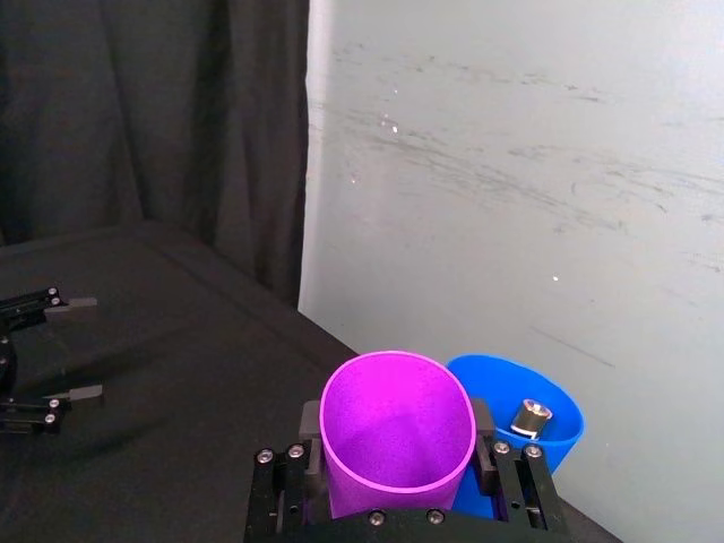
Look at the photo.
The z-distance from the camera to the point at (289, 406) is 42.7cm.
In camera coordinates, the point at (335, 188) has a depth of 88.9cm.
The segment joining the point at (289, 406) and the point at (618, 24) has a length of 53.9cm.
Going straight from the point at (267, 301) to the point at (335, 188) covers 37.4cm.
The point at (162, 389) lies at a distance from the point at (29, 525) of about 14.2cm.
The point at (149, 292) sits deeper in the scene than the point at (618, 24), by 9.0cm.
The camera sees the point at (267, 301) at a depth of 58.4cm.
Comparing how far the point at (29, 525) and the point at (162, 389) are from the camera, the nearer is the point at (29, 525).
